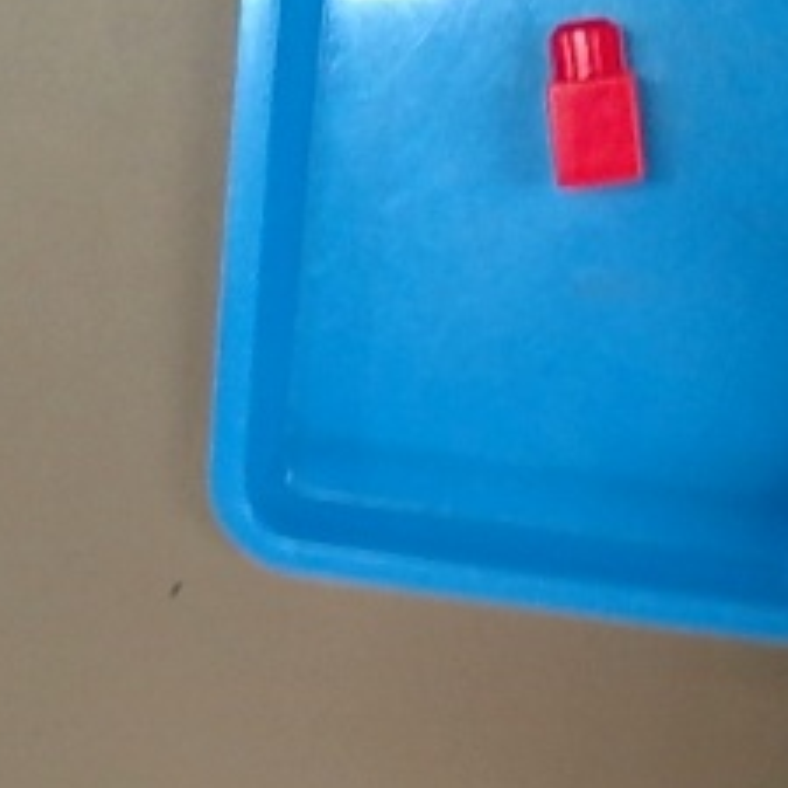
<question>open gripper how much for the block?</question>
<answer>0.032 m</answer>
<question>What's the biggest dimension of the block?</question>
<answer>0.058 m</answer>
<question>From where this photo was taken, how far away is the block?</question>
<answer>0.482 m</answer>
